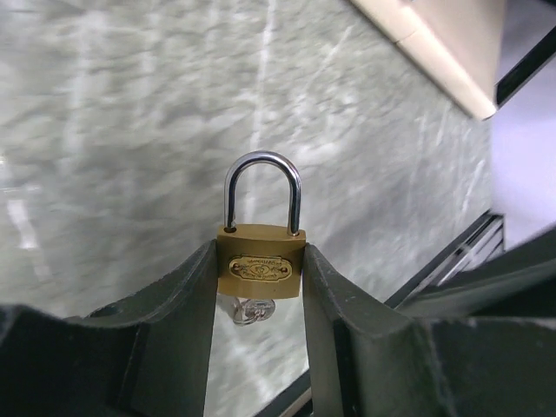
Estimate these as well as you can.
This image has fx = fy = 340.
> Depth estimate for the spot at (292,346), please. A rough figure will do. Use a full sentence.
Relative to the camera, the spot at (292,346) sits at a depth of 27 cm.
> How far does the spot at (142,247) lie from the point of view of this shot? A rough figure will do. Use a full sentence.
The spot at (142,247) sits 18 cm from the camera.
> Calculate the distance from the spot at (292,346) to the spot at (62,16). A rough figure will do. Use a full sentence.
The real-world distance between the spot at (292,346) and the spot at (62,16) is approximately 25 cm.
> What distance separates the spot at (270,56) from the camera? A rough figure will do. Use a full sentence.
The photo places the spot at (270,56) at a depth of 23 cm.
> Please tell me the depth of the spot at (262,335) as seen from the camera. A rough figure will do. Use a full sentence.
Along the camera's viewing axis, the spot at (262,335) is 24 cm out.
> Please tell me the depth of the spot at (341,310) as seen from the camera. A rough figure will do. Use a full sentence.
In camera coordinates, the spot at (341,310) has a depth of 8 cm.
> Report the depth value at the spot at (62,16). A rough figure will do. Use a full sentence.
The camera is separated from the spot at (62,16) by 15 cm.
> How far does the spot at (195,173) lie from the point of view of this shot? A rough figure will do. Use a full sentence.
The range from the camera to the spot at (195,173) is 20 cm.
